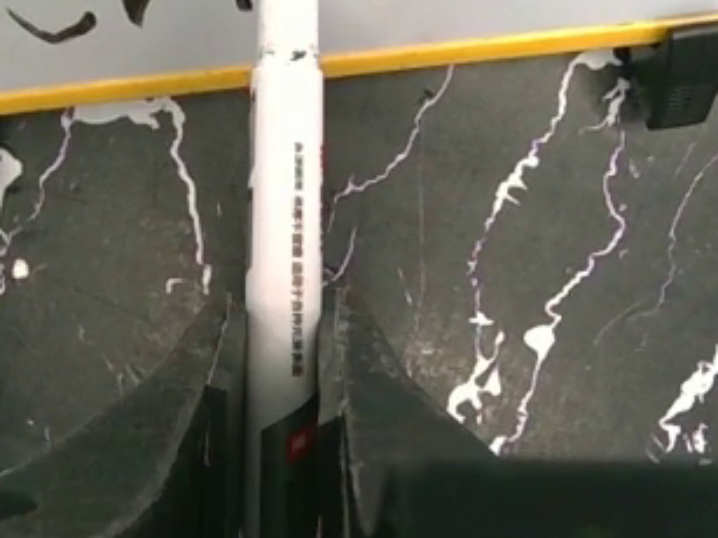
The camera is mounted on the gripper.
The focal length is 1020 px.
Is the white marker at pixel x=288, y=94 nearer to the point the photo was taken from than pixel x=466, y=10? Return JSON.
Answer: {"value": true}
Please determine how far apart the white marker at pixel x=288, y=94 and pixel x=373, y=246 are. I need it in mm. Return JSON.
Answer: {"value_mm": 101}
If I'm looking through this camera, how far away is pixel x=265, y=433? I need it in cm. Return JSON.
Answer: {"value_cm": 12.9}
